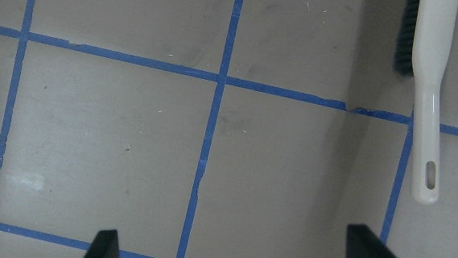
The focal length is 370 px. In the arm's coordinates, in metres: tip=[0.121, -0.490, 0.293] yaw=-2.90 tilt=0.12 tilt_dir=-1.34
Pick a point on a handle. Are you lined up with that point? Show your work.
Handle: pixel (424, 164)
Going straight down, the gripper lands at: (214, 152)
Error right in the image: about 0.208 m
Error up in the image: about -0.006 m
Image right, in the arm's axes = (cos(yaw), sin(yaw)) = (cos(-2.90), sin(-2.90)) = (-0.971, -0.239)
Image up, in the arm's axes = (-sin(yaw), cos(yaw)) = (0.239, -0.971)
Move = error right * image right + error up * image up = 0.208 * (-0.971, -0.239) + (-0.006) * (0.239, -0.971) = (-0.203, -0.044) m
Goal = tip + move = (0.121, -0.490) + (-0.203, -0.044) = (-0.082, -0.534) m
Length of the move = sqrt((-0.203)^2 + (-0.044)^2) = 0.208 m
Lined up (within 0.02 m)? 0.208 >= 0.02, so no
